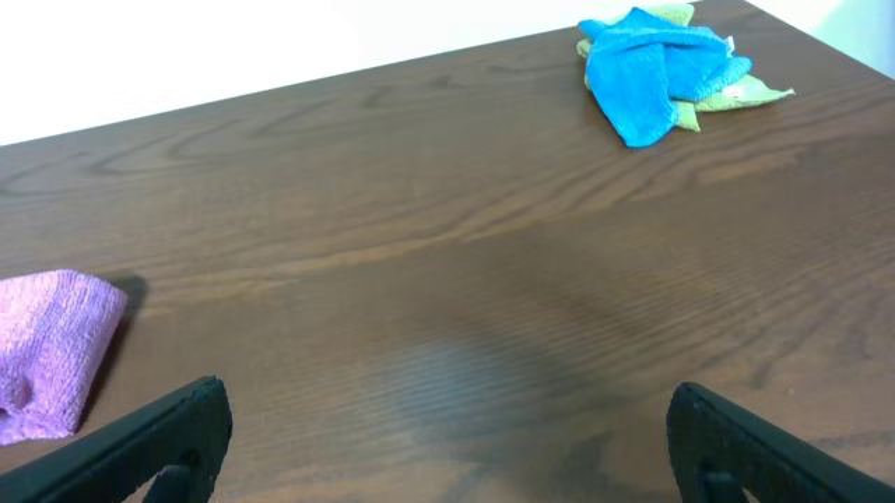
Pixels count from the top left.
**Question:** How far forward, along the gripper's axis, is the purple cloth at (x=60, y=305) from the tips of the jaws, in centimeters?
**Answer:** 21.1 centimeters

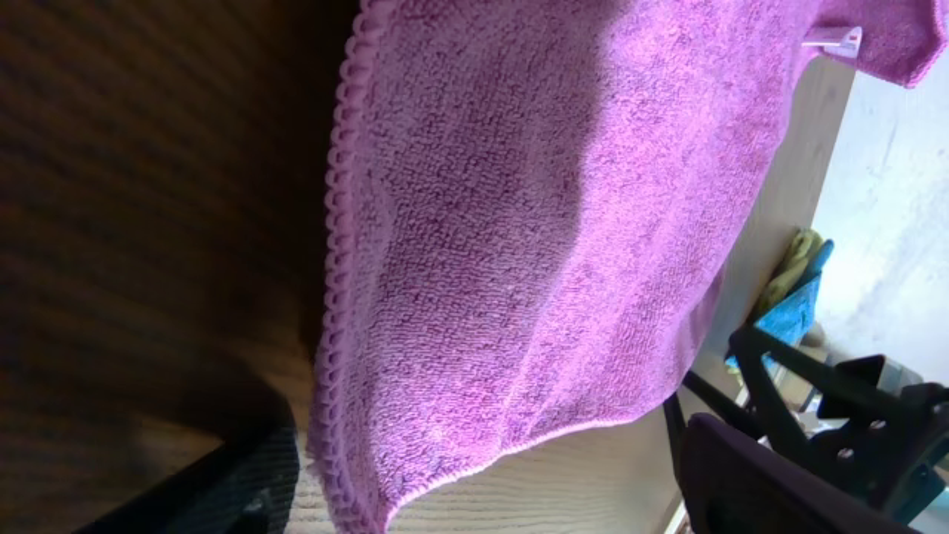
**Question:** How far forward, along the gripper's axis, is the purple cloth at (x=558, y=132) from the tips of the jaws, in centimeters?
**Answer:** 5.3 centimeters

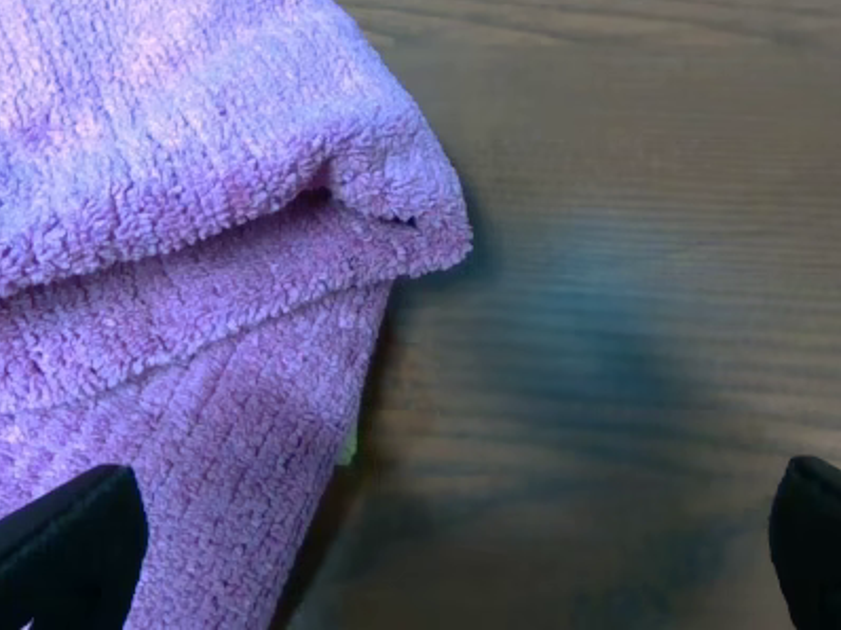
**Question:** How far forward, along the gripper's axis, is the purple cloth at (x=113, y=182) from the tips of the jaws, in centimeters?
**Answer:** 6.9 centimeters

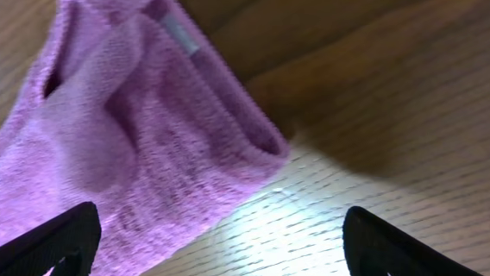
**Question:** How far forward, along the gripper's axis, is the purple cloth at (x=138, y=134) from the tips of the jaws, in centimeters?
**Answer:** 3.9 centimeters

